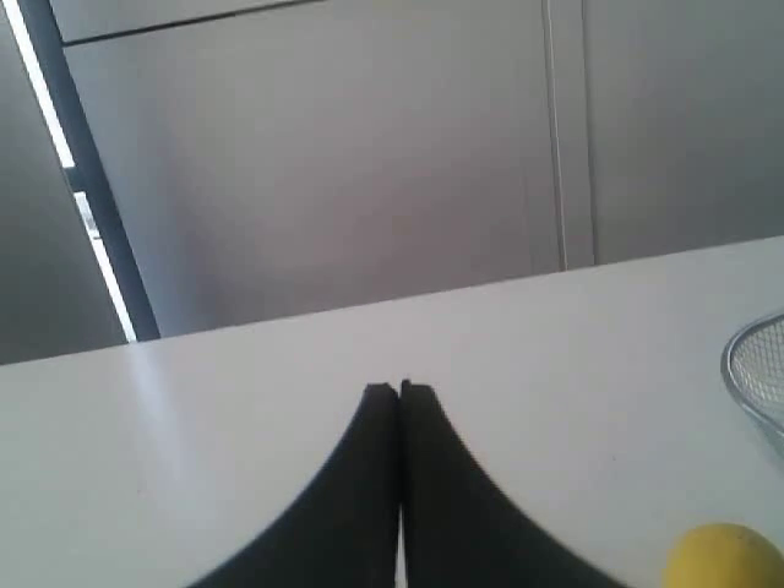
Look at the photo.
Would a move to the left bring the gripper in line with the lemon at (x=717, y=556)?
no
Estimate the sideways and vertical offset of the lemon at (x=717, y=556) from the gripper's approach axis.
right 14.6 cm, then down 14.7 cm
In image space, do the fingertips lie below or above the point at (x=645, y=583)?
above
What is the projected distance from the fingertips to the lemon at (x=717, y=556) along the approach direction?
11.1 cm
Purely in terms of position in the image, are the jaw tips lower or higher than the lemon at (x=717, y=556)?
higher
